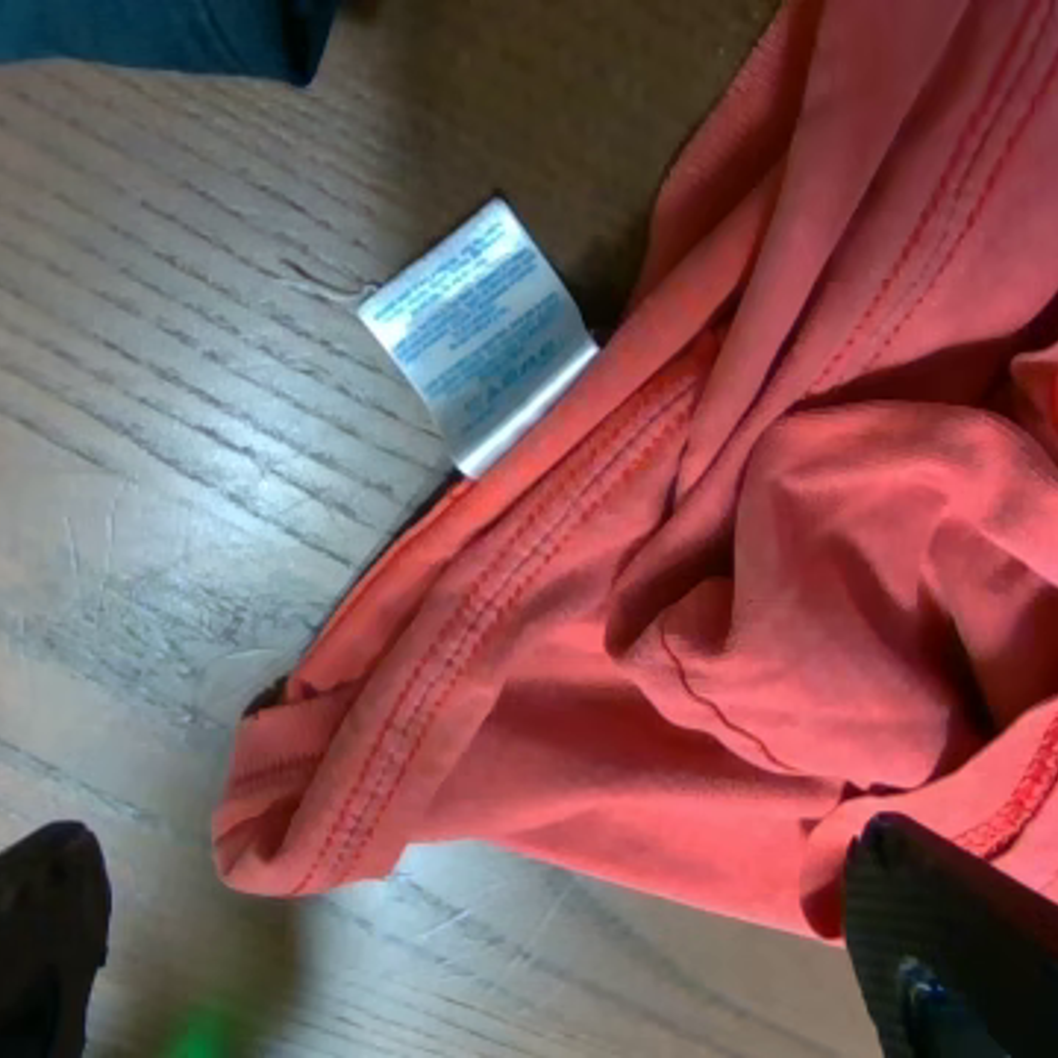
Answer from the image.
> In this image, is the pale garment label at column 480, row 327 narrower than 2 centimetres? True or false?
False
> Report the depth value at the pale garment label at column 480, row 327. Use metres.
Measured from the camera, the pale garment label at column 480, row 327 is 0.169 metres away.
